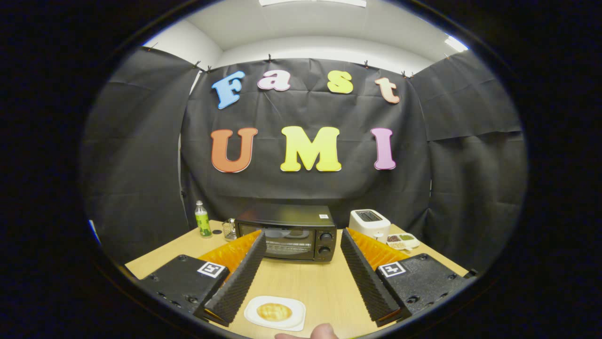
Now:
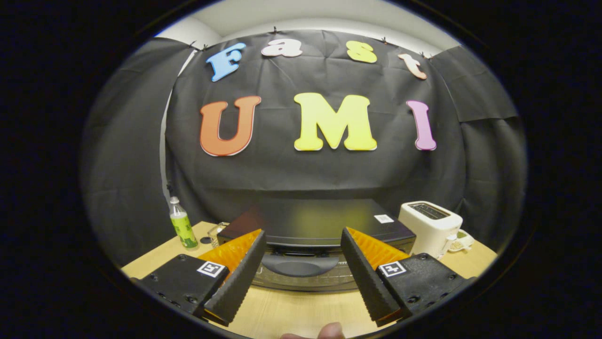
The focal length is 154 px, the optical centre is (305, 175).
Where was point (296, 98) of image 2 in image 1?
[283, 130]
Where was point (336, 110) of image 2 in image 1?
[311, 140]
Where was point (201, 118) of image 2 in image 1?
[211, 141]
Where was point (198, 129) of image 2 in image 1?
[209, 150]
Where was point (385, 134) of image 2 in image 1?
[350, 158]
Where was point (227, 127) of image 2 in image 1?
[232, 151]
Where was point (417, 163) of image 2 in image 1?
[376, 179]
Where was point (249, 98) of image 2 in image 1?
[248, 129]
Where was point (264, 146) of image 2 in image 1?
[259, 167]
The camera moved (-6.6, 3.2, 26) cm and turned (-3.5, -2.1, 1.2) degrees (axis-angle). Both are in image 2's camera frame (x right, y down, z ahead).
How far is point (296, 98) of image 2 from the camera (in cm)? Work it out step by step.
In image 1: (283, 130)
Lens distortion: too large to triangulate
Estimated depth: about 59.9 cm
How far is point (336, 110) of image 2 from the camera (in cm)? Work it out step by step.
In image 1: (311, 140)
Lens distortion: too large to triangulate
Estimated depth: about 60.1 cm
